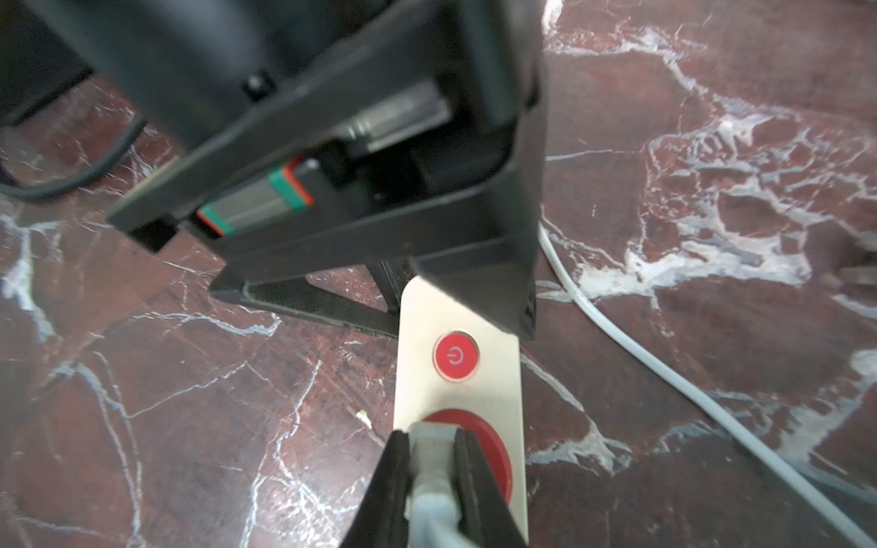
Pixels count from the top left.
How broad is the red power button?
~0.7 inches

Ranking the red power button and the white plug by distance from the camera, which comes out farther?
the red power button

